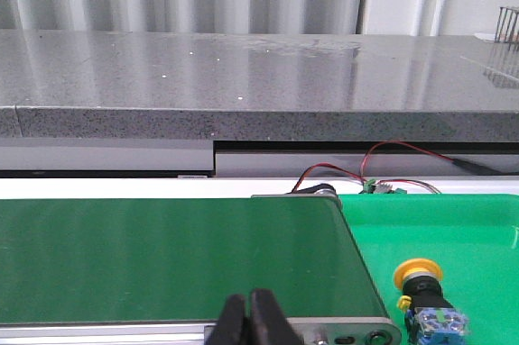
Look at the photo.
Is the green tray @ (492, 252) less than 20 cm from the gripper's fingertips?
no

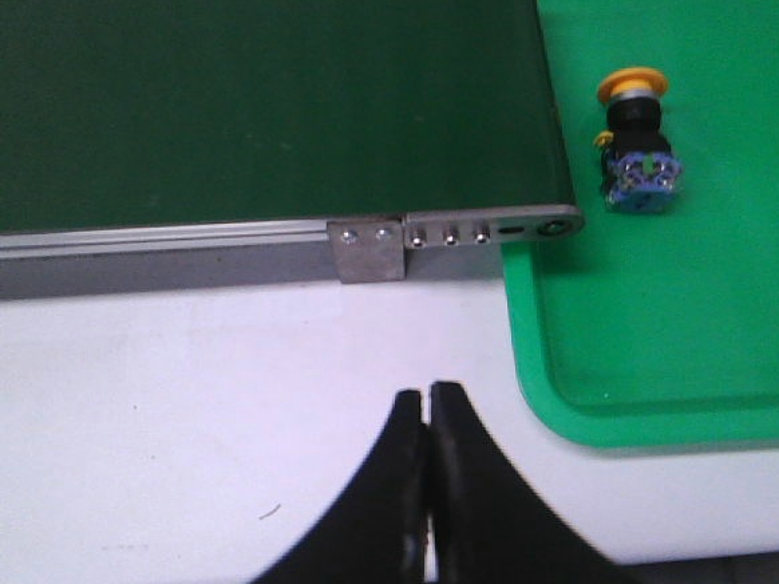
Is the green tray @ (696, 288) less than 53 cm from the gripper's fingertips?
yes

